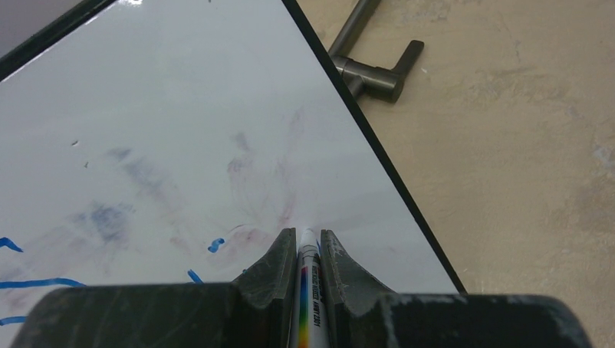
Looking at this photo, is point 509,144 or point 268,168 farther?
point 509,144

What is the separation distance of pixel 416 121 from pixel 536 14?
16.2 cm

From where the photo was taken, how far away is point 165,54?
0.438 feet

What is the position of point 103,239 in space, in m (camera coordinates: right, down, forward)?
(-0.093, 0.030, 0.151)

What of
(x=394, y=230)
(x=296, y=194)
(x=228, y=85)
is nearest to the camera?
(x=228, y=85)

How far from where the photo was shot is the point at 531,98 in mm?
300

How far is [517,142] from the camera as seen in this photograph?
0.953ft

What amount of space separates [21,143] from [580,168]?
1.197 ft

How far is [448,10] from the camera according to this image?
35.8 centimetres

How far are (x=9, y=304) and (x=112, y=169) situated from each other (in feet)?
0.260

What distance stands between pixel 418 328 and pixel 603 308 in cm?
29.9

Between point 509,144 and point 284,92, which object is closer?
point 284,92

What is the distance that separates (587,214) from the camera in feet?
0.841

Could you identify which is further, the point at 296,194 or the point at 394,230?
the point at 394,230

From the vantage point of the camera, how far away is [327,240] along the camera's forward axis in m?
0.125

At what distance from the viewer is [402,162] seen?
0.316 m

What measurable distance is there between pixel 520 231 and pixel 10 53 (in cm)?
32.9

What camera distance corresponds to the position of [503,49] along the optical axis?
32.4cm

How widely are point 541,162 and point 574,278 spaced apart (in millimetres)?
96

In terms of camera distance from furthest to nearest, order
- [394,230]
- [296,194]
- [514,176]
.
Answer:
[514,176], [394,230], [296,194]

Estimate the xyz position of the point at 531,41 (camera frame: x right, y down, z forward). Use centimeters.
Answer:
(21.7, -12.9, 31.9)

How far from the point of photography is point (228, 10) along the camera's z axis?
13.4cm

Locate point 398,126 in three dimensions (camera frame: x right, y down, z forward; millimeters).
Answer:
(90, -47, 330)
